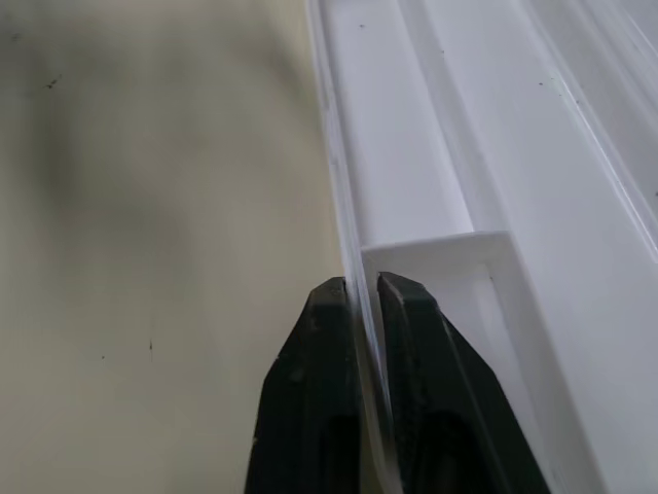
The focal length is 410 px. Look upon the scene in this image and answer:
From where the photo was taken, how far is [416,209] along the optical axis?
0.379 ft

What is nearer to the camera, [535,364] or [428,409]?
[428,409]

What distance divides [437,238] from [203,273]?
0.06 m

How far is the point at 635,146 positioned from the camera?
0.386 feet

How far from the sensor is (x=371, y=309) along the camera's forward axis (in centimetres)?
9.2

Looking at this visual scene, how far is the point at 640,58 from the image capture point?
129 millimetres

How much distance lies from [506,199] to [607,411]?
57mm

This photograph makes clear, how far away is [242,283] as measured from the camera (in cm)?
10.4

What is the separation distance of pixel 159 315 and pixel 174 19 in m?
0.12

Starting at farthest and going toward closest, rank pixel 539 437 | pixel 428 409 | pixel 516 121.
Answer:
pixel 516 121, pixel 539 437, pixel 428 409

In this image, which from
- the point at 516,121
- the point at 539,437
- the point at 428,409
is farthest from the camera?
the point at 516,121

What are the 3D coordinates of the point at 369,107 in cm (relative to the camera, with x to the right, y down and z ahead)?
(1.5, -4.5, 13.1)

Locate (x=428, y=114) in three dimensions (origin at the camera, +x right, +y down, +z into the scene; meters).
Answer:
(0.034, -0.043, 0.131)

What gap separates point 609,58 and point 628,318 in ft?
0.29

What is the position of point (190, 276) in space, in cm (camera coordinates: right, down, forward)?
(-3.4, 0.8, 10.4)

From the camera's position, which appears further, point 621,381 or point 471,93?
point 471,93

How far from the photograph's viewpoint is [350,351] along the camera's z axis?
0.07 m

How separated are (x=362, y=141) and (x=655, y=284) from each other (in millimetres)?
86

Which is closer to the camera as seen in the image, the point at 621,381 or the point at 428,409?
the point at 428,409

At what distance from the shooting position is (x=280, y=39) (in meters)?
0.15

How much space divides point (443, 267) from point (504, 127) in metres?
0.05

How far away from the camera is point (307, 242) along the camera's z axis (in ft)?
0.38

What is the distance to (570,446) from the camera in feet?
0.28
